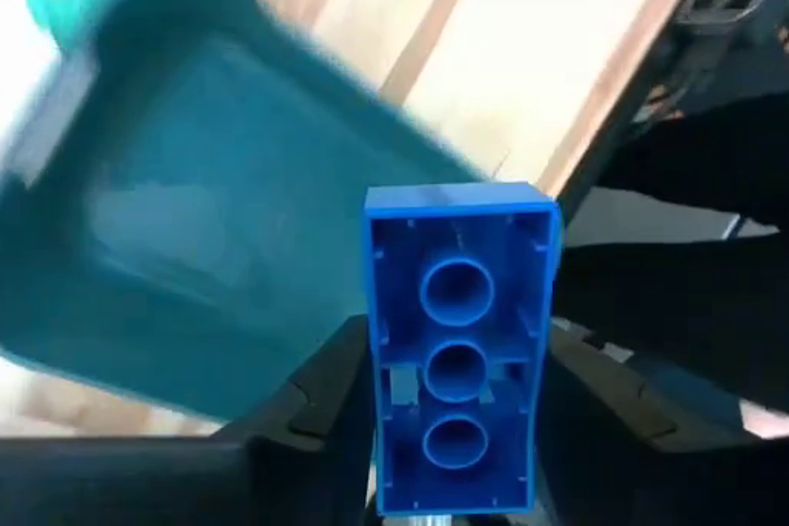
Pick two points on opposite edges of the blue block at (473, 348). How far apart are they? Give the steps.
Actual size ≈ 3.0 cm
Edge pixels: (373, 351), (545, 346)
Apparent size = √((545 − 373)² + (351 − 346)²) = 172 px
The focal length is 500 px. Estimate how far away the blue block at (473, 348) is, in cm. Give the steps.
Distance from the camera = focal length × actual size / apparent size = 500 × 3.0 / 172 = 8.7 cm
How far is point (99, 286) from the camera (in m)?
0.219
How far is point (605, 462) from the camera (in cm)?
6.6
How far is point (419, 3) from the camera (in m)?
0.250
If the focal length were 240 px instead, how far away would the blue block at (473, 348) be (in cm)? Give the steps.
Distance from the camera = focal length × actual size / apparent size = 240 × 3.0 / 172 = 4.2 cm
